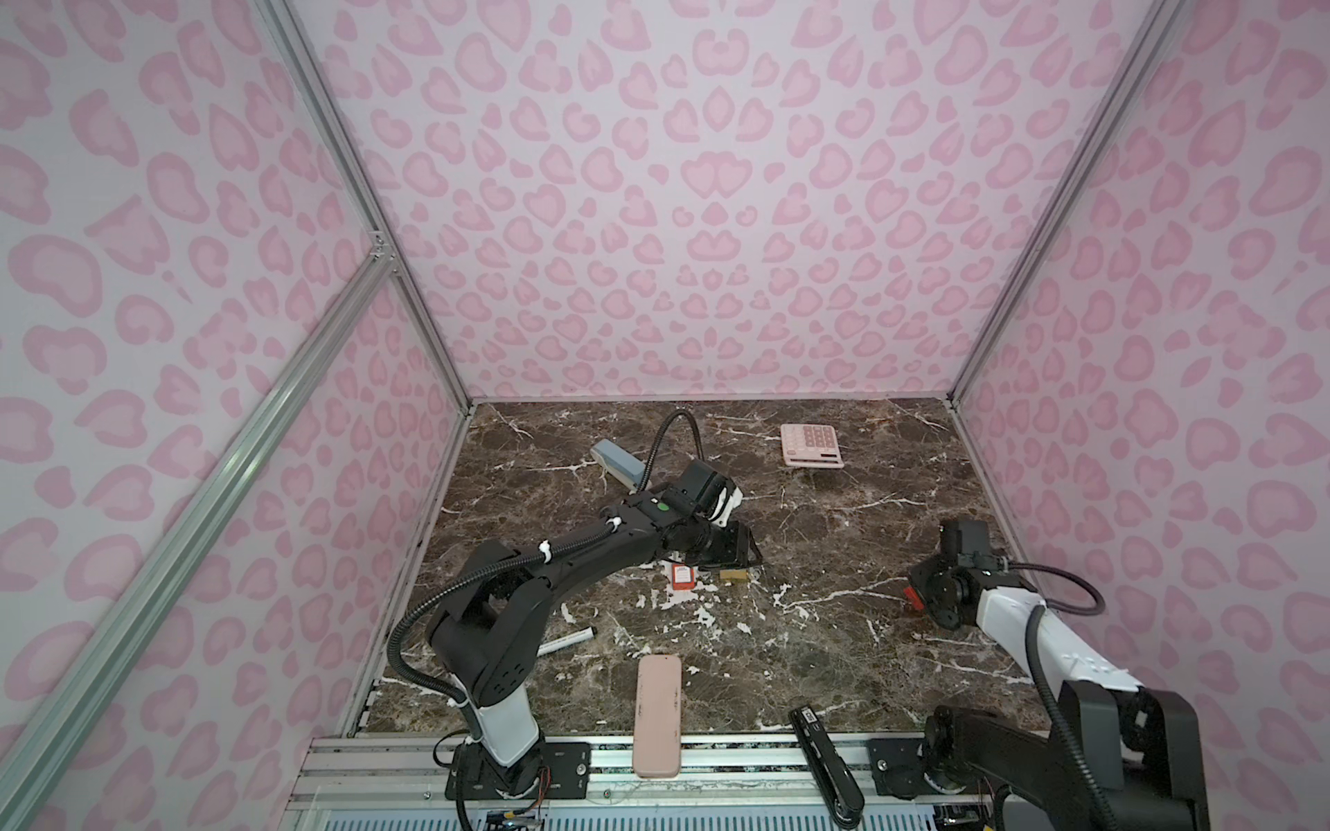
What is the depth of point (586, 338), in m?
1.141
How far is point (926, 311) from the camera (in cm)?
109.7
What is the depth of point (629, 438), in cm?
115.8
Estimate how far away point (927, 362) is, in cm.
119.5
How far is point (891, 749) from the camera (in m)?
0.761
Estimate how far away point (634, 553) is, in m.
0.605
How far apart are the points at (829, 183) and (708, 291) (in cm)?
29.3
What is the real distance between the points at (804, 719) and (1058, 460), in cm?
66.7
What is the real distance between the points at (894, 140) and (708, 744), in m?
0.997
